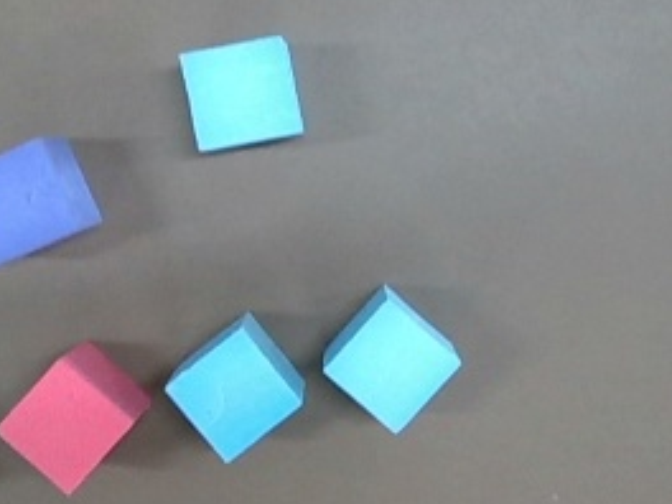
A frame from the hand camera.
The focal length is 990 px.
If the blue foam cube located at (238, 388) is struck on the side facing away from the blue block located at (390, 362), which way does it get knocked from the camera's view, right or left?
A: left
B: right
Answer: B: right
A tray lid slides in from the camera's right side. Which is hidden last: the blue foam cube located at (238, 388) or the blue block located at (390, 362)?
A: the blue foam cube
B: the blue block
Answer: A: the blue foam cube
